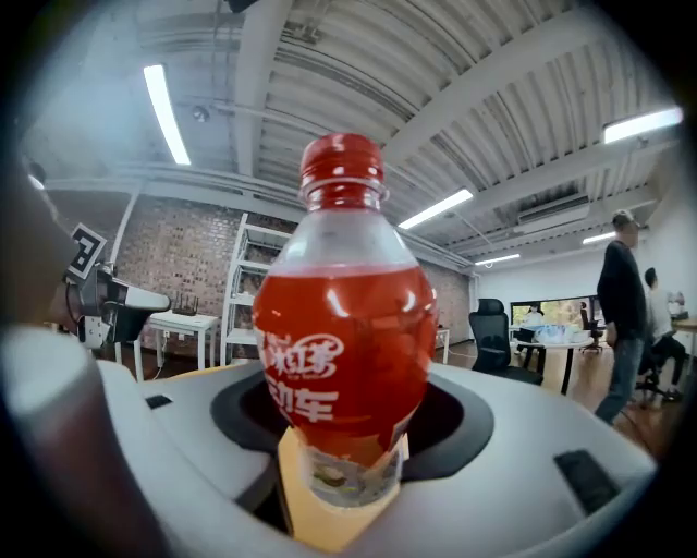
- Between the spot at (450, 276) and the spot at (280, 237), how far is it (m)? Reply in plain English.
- Roughly 4.87m.
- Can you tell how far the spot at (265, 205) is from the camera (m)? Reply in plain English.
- Around 2.43m.
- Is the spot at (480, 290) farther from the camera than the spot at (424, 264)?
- yes
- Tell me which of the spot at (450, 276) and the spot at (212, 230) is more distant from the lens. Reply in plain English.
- That's the spot at (450, 276).
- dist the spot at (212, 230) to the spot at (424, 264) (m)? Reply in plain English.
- approx 4.51m
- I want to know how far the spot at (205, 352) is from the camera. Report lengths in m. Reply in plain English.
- The camera is 1.76m from the spot at (205, 352).
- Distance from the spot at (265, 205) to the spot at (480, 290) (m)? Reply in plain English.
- I get 6.48m.
